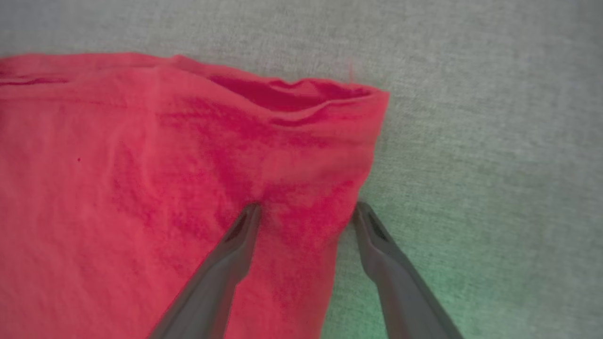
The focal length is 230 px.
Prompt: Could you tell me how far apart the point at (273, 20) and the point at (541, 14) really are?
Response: about 11.3 cm

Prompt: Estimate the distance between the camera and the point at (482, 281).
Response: about 9.4 cm

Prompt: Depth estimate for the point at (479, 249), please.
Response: about 9.5 cm

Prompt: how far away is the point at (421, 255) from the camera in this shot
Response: about 9.9 cm

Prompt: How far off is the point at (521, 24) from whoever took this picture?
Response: about 9.0 cm

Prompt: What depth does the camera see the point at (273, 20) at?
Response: about 10.9 cm

